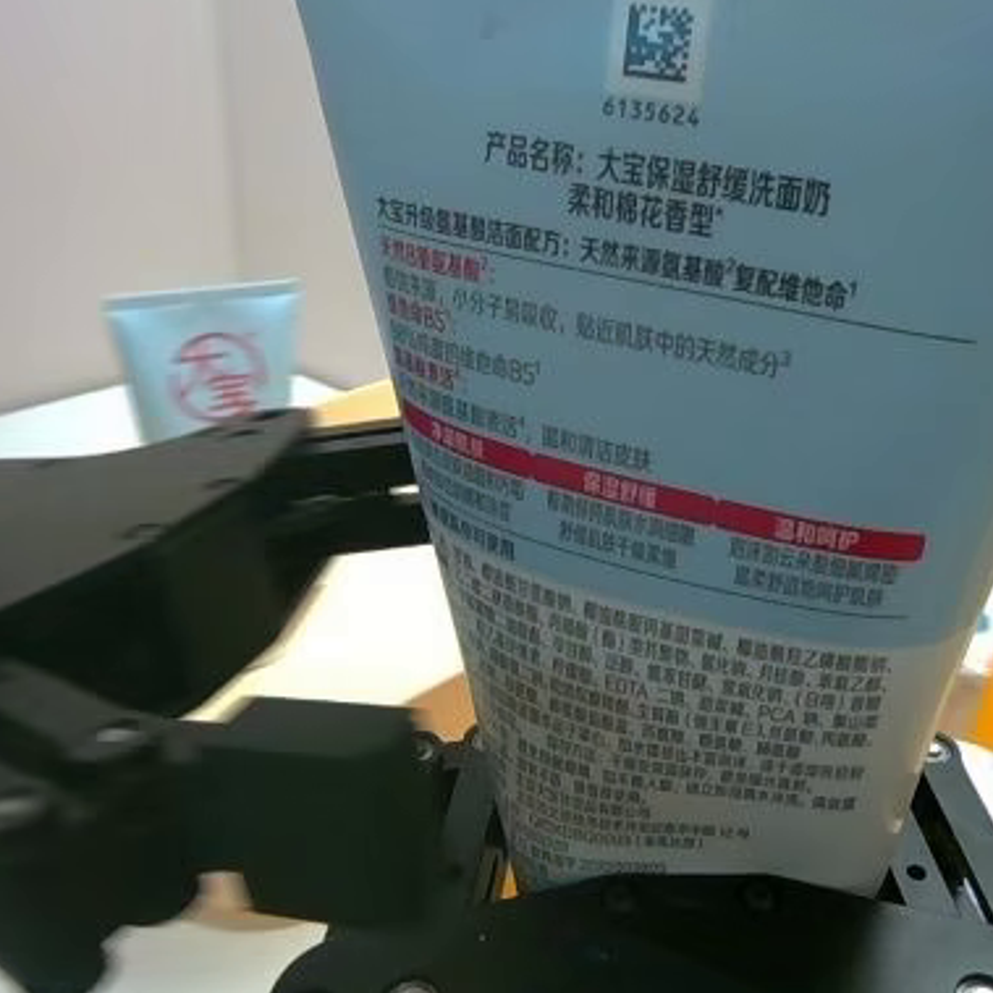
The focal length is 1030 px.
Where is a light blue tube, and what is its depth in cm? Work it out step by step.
Position in the image: (208, 352)
Opposite edges: (124, 369), (294, 352)
Span in pixels = √((294 − 124)² + (369 − 352)²) = 171 px
Real span ≈ 6.9 cm
Depth = focal length × real span / span in pixels = 1030 × 6.9 / 171 = 41.6 cm
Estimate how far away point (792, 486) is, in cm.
8.9
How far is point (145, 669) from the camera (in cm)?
12.6
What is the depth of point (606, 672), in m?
0.108
